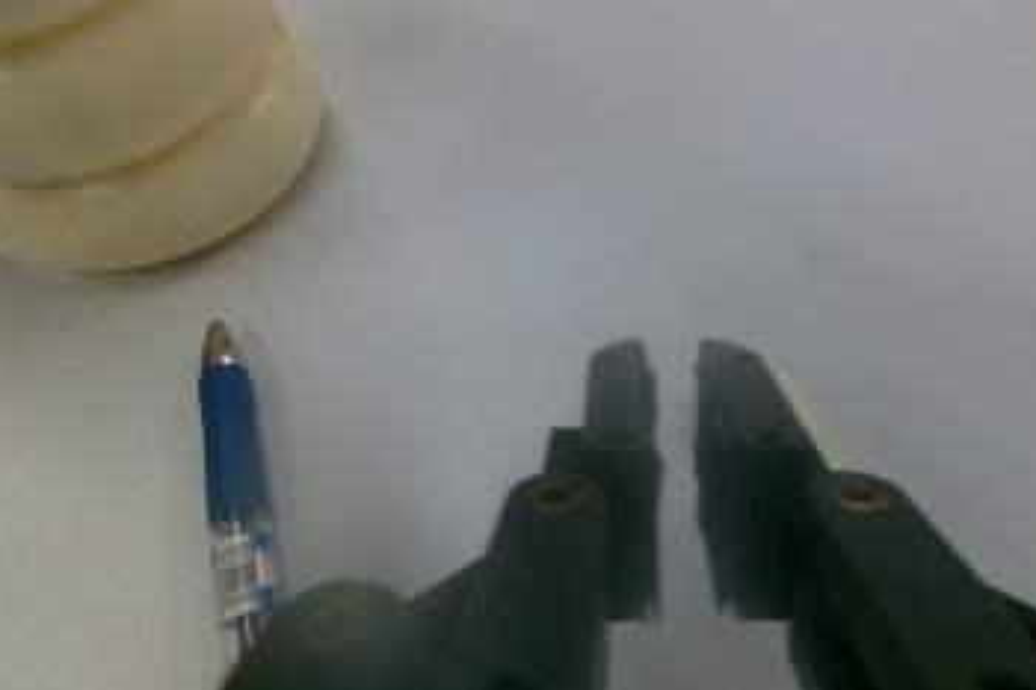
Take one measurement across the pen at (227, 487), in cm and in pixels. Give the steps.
Actual span ≈ 1.3 cm
Edges: (204, 490), (266, 484)
Apparent span = sqrt((266 - 204)^2 + (490 - 484)^2) = 62 px
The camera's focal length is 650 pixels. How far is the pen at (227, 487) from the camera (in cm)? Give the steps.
Depth = focal length * actual span / apparent span = 650 * 1.3 / 62 = 13.6 cm
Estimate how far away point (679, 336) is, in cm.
16.5
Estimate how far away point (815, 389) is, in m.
0.16
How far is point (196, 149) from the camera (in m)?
0.16
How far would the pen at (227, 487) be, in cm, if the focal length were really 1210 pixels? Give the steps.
Depth = focal length * actual span / apparent span = 1210 * 1.3 / 62 = 25.4 cm
